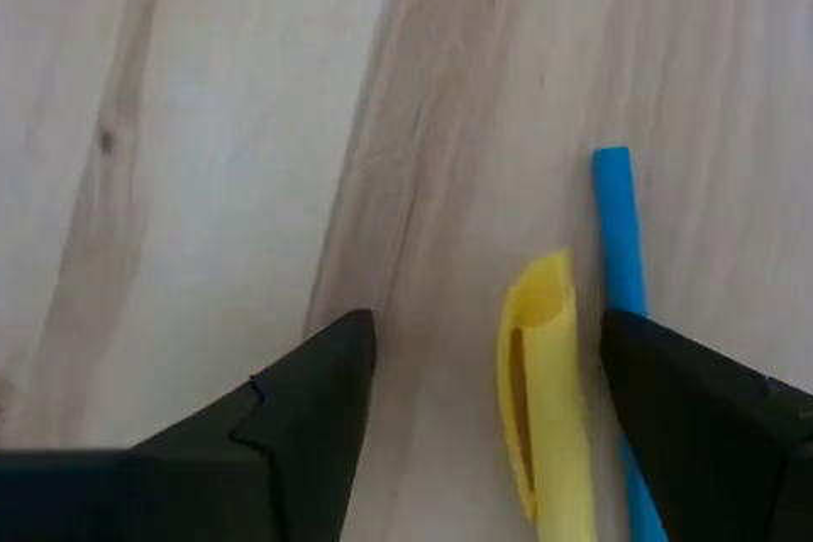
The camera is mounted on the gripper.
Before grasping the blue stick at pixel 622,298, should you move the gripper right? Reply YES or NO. YES
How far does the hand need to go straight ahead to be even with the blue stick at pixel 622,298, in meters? 0.008m along the approach axis.
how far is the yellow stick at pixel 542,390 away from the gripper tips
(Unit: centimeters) Estimated at 1.4cm.
